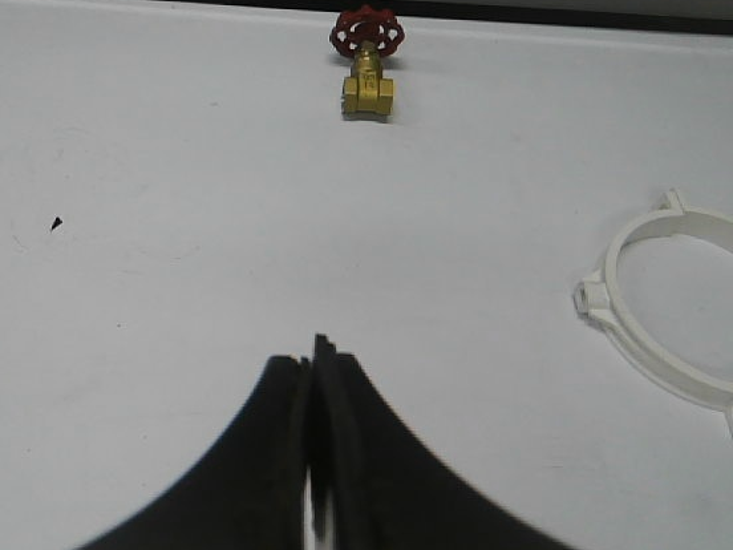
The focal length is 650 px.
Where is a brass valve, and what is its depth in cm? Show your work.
Position in the image: (365, 35)
Endpoints: (364, 110), (367, 5)
Apparent size = √((367 - 364)² + (110 - 5)²) = 105 px
Real size ≈ 7.4 cm
Depth = focal length × real size / apparent size = 650 × 7.4 / 105 = 45.8 cm
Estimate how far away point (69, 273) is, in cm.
37.1
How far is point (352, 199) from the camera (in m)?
0.42
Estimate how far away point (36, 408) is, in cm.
32.3
